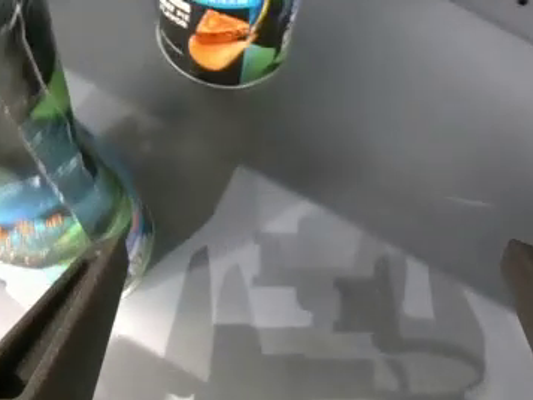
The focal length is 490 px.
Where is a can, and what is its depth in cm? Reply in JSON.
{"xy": [223, 38], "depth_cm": 21.8}
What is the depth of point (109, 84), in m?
0.26
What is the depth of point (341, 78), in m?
0.28
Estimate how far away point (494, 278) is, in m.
0.26
